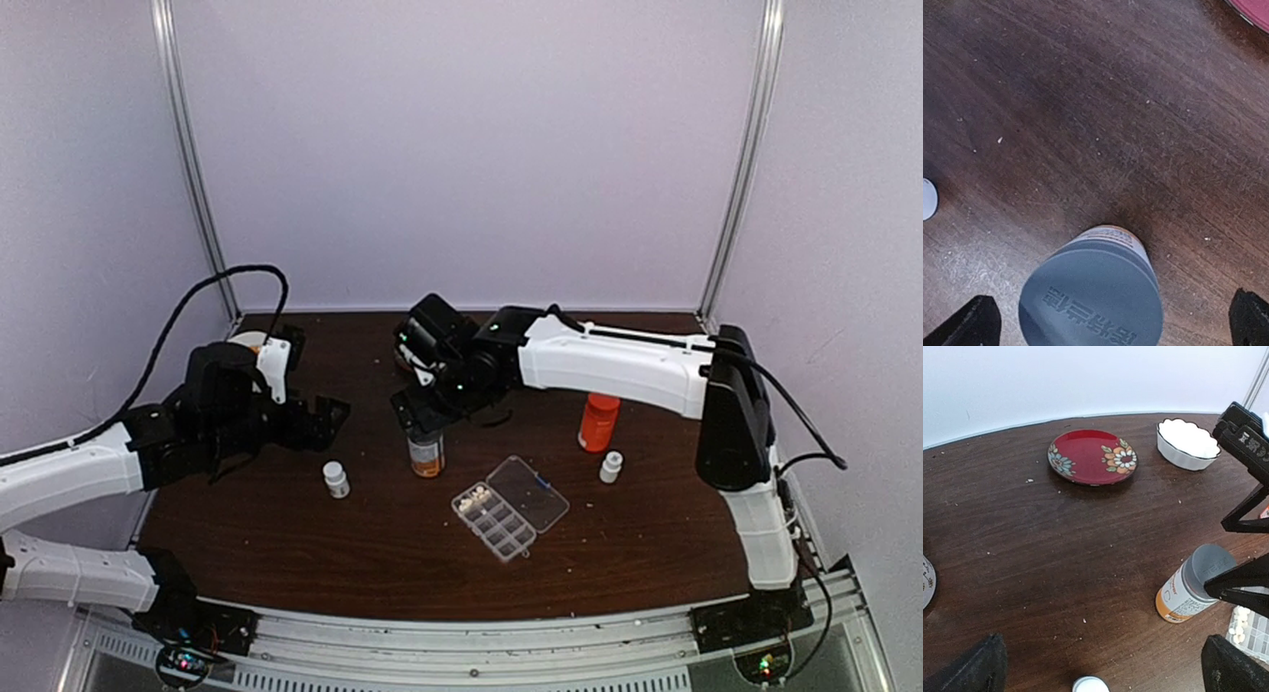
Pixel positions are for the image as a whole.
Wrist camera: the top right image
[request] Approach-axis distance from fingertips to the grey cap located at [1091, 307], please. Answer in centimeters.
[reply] 0.5
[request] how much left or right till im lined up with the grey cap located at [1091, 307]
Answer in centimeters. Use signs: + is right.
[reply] -0.8
